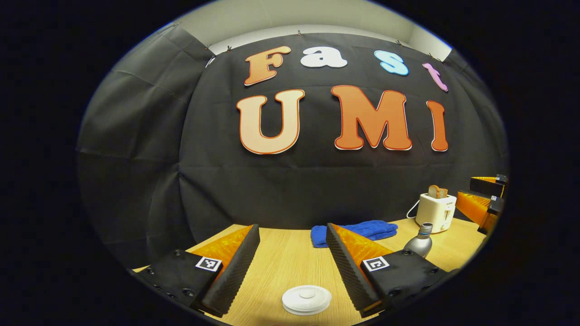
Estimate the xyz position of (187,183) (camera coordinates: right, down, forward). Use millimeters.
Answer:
(-514, 94, 595)

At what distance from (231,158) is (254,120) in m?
0.223

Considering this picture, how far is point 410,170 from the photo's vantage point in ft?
1.558

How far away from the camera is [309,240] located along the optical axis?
50.6 centimetres

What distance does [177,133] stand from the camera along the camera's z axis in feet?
1.818

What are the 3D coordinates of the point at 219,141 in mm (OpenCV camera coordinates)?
(-341, -140, 629)

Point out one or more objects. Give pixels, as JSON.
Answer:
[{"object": "blue towel", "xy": [358, 231]}, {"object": "white teacup lid", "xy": [306, 299]}, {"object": "water bottle", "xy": [421, 241]}, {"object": "white toaster", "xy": [436, 210]}]

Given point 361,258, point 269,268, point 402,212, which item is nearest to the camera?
point 361,258

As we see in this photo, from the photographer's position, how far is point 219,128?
0.628m

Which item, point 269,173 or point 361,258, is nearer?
point 361,258

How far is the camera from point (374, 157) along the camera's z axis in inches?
20.45

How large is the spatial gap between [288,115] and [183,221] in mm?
801

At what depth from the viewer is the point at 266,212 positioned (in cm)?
62.4

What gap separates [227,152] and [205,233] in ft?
1.673

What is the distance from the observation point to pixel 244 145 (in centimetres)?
61.6

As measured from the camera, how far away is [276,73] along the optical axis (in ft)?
1.903

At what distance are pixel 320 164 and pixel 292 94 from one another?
0.369 meters

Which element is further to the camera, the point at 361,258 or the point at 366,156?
the point at 366,156
